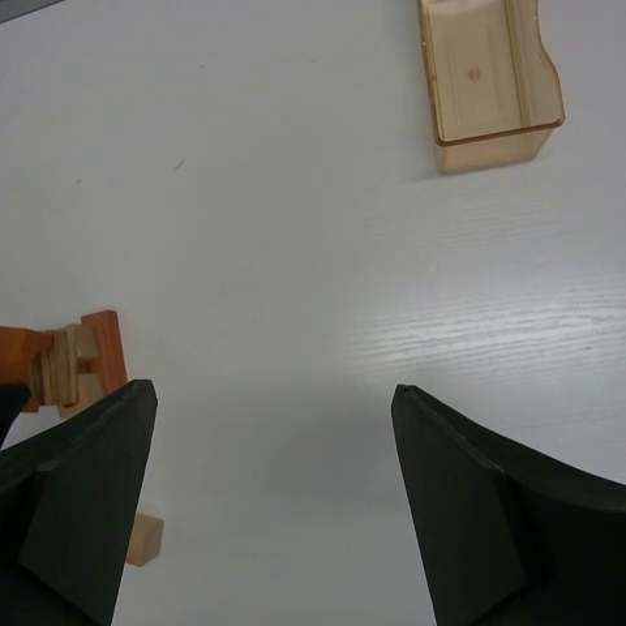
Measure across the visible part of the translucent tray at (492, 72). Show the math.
Real size ≈ 9.5 cm
Opposite edges: (429, 87), (556, 71)
Apparent size = sqrt((556 - 429)^2 + (87 - 71)^2) = 128 px
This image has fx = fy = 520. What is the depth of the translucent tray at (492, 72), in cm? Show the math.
Depth = focal length * real size / apparent size = 520 * 9.5 / 128 = 38.6 cm
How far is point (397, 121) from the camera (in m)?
0.416
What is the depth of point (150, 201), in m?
0.471
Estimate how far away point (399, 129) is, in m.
0.414
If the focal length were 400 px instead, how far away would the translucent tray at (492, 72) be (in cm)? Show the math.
Depth = focal length * real size / apparent size = 400 * 9.5 / 128 = 29.7 cm
